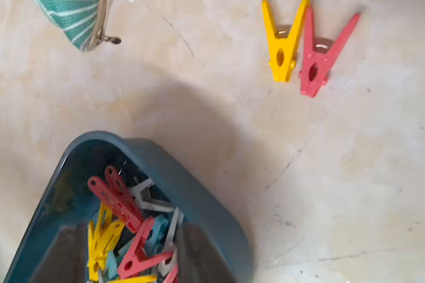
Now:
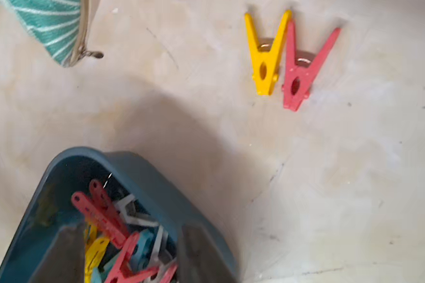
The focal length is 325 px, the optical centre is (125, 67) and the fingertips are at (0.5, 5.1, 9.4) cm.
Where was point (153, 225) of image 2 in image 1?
[168, 211]
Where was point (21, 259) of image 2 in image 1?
[38, 244]
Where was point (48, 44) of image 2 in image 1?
[67, 28]
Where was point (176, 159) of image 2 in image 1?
[191, 146]
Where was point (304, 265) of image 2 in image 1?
[320, 251]
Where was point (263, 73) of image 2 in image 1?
[281, 60]
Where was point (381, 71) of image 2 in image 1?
[401, 57]
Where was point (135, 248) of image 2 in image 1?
[150, 233]
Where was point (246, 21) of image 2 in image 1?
[263, 8]
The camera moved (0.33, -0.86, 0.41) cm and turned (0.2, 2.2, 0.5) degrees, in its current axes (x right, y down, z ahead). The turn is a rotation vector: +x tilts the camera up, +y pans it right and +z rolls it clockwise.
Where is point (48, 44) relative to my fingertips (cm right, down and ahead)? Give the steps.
Same point in image 1: (67, 28)
Lens distortion: small, but non-square pixels can throw off triangulation
Estimated depth ≈ 20.8 cm
Right of the camera = (x - centre x) × depth / focal length = (48 - 125) × 20.8 / 325 = -4.9 cm
Down from the camera = (y - centre y) × depth / focal length = (44 - 67) × 20.8 / 325 = -1.5 cm
Offset = (right, down, depth) - fingertips = (-4.9, -1.5, 20.8) - (0.5, 5.1, 9.4) = (-5.4, -6.6, 11.4) cm
Would closing now pinch that exact spot? no
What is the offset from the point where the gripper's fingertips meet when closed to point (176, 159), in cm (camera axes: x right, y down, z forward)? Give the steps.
Same point in image 1: (191, 146)
Lens distortion: small, but non-square pixels can throw off triangulation
Estimated depth ≈ 26.4 cm
Right of the camera ≈ 4.1 cm
Down from the camera ≈ 7.0 cm
Offset = (right, down, depth) - fingertips = (4.1, 7.0, 26.4) - (0.5, 5.1, 9.4) = (3.6, 1.9, 17.0) cm
Would closing now pinch that exact spot? no
